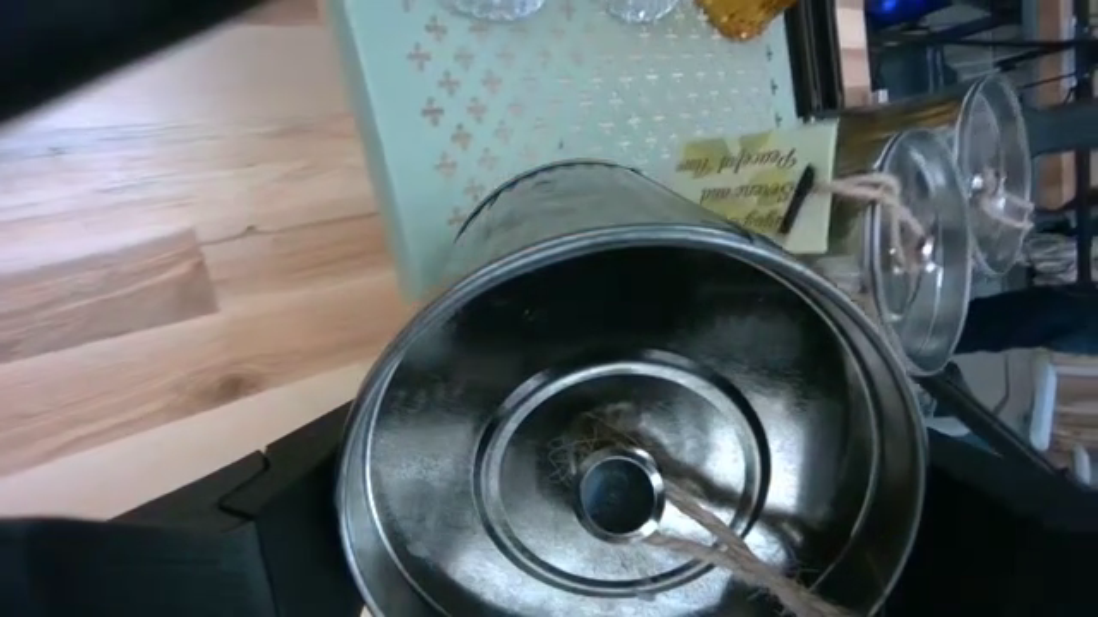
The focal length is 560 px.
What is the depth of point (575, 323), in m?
0.076
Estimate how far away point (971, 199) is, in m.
0.217
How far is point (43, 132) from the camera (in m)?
0.226
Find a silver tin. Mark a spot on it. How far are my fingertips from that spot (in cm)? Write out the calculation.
Where the fingertips would meet: pixel (604, 411), depth ≈ 11.0 cm
Silver tin: pixel (639, 353), depth ≈ 7.8 cm
Ahead = object depth − fingertip depth = 7.8 − 11.0 = -3.2 cm
Right of the fingertips ≈ 0.2 cm
Down from the fingertips ≈ -1.3 cm
Straight-line distance = √(ahead² + right² + down²) = √((-3.2)² + 0.2² + (-1.3)²) = 3.5 cm
